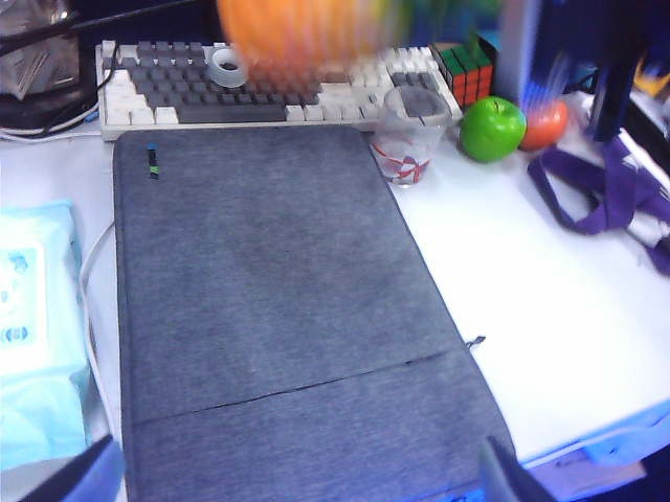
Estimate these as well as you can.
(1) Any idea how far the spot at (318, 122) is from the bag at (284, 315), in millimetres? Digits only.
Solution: 264
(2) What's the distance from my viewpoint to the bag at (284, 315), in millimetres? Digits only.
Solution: 403
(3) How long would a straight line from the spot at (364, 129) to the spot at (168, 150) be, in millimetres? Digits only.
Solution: 233
